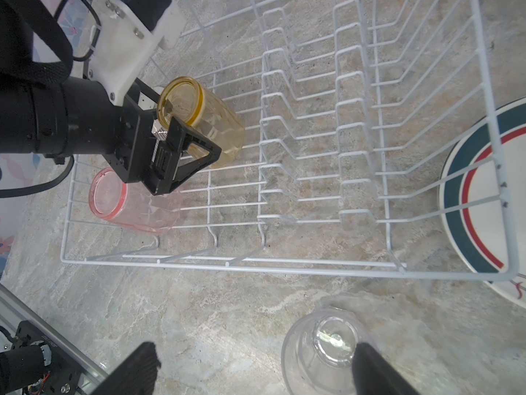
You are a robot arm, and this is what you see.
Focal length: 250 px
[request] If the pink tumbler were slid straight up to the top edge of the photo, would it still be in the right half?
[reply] no
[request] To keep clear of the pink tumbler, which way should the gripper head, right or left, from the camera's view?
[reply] right
